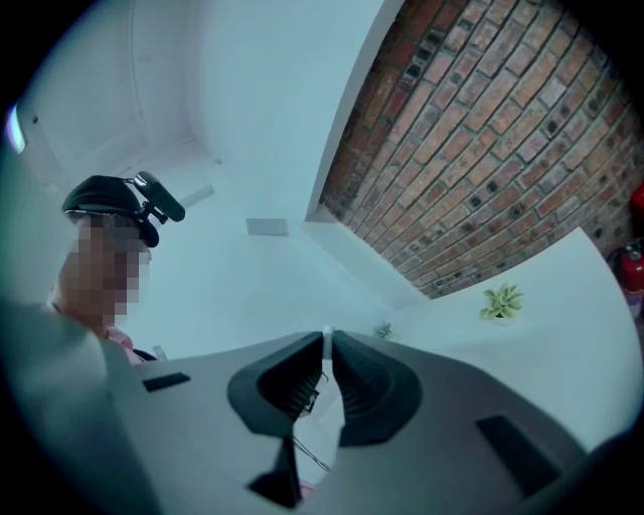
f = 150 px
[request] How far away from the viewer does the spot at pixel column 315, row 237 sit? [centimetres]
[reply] That's 76.2 centimetres.
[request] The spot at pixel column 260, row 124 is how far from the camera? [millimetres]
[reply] 521 millimetres or so.
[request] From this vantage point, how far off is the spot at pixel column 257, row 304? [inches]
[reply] That's 26.1 inches.
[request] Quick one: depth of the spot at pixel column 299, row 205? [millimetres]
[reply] I'd say 724 millimetres.
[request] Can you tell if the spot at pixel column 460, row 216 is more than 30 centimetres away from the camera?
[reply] yes
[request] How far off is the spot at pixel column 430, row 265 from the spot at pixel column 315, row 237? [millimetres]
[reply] That's roughly 569 millimetres.
